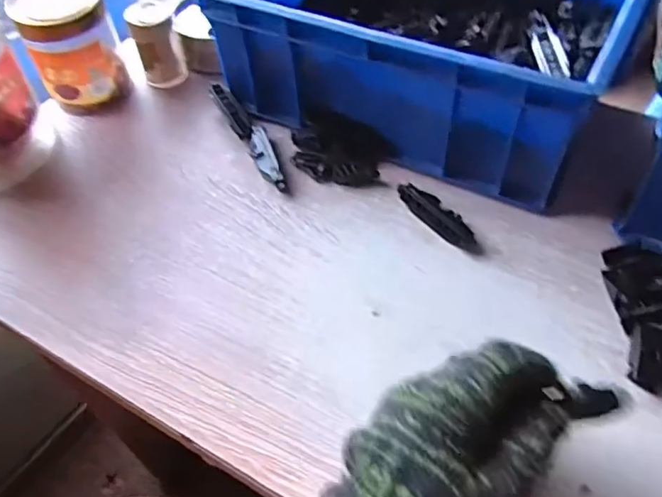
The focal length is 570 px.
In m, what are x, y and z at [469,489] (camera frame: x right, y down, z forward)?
(0.067, 0.117, 0.276)

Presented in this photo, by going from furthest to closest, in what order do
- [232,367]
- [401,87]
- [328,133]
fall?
1. [328,133]
2. [401,87]
3. [232,367]

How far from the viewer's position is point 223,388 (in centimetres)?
39.5

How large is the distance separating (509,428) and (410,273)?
0.571 ft

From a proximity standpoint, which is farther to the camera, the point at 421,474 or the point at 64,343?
the point at 64,343

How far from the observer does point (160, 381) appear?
0.40 metres

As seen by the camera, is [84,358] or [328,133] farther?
[328,133]

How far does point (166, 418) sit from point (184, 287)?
10.6 centimetres

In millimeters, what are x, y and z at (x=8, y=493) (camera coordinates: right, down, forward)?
(-619, 469, 1052)

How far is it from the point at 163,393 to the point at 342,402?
0.411ft

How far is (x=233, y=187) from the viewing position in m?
0.51

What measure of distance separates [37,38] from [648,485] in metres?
0.60

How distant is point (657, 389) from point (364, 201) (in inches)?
10.09

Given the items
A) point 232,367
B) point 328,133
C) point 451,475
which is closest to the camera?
point 451,475

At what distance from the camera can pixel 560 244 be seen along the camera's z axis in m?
0.46

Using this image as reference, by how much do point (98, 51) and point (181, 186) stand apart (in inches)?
6.55

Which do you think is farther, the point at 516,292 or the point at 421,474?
the point at 516,292

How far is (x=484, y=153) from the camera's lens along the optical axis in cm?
46.1

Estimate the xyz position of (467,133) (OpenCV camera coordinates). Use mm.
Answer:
(107, -91, 456)

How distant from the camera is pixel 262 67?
523 millimetres

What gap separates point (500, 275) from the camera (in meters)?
0.45

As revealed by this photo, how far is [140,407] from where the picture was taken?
38.5cm

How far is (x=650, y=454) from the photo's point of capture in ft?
1.17
